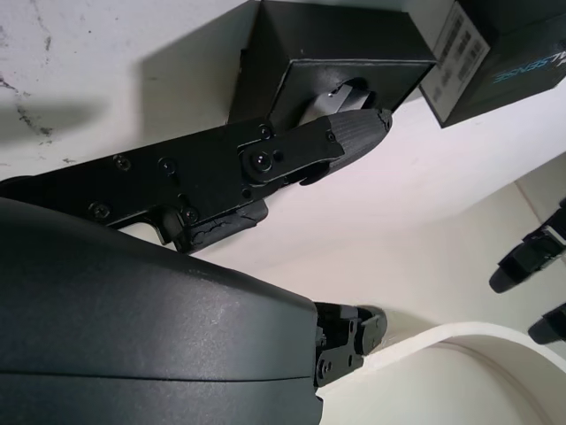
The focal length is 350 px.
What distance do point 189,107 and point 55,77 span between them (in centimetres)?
6.6

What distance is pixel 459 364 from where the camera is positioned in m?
1.01

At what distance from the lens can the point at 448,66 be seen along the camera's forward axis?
218 mm

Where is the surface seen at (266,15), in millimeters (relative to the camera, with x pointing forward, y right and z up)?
(148, -10, 85)

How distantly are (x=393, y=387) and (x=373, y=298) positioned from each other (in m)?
0.25

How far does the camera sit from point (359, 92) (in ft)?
0.57

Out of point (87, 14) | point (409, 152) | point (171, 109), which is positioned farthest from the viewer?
point (409, 152)

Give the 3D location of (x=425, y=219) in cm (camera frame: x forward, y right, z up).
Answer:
(79.5, 31.1, -1.3)

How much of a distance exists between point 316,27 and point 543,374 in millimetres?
1135

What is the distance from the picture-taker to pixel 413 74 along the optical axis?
6.94 inches

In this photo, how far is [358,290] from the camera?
3.463ft

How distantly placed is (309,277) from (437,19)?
2.880 feet

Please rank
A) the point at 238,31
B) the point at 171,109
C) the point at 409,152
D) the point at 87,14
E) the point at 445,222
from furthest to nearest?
the point at 445,222, the point at 409,152, the point at 171,109, the point at 238,31, the point at 87,14

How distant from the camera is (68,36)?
13.9 cm

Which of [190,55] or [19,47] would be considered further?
[190,55]

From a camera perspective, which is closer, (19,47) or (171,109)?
(19,47)

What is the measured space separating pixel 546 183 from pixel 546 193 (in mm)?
49

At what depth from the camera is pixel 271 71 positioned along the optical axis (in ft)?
0.50

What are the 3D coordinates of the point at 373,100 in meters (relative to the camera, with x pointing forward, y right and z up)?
(0.187, 0.045, 0.061)

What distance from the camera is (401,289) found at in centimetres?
109.8

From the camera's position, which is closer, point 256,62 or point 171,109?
point 256,62

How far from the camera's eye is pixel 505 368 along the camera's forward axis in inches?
39.73

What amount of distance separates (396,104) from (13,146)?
0.688 ft
